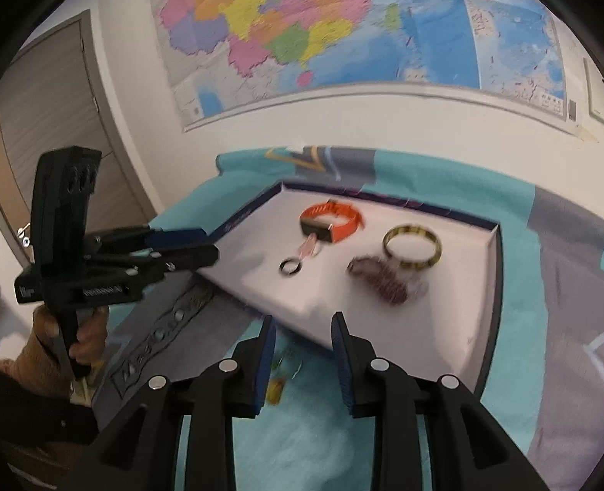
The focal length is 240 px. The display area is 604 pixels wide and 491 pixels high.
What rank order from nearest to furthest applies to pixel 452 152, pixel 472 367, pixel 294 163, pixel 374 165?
pixel 472 367 < pixel 452 152 < pixel 374 165 < pixel 294 163

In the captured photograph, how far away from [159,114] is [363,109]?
78.5 cm

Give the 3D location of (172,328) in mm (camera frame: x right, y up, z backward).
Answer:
(-136, -84, -209)

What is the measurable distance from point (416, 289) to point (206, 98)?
0.634 metres

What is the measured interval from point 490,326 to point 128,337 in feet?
1.162

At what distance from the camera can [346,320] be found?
178 millimetres

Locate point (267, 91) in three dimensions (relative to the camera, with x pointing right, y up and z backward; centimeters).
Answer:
(-6.7, 30.6, -39.3)

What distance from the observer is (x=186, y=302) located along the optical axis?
0.770 feet

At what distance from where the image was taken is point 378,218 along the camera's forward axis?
266mm

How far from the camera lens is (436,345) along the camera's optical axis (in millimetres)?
141

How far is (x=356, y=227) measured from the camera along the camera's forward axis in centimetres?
25.9

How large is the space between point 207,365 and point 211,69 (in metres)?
0.601

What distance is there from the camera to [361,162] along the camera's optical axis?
0.358 meters

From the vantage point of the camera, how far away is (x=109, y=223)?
1.029 meters

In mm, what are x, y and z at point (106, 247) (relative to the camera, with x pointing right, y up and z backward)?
(-171, 2, -154)

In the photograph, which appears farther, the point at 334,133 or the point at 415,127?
the point at 334,133

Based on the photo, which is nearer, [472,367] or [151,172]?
[472,367]

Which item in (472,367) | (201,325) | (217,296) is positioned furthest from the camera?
(217,296)

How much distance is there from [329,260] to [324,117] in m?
0.272

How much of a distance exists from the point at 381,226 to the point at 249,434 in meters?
0.238

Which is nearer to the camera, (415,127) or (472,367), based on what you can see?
(472,367)

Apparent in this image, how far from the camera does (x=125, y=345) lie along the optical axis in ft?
0.655

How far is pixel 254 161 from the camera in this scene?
1.659 feet
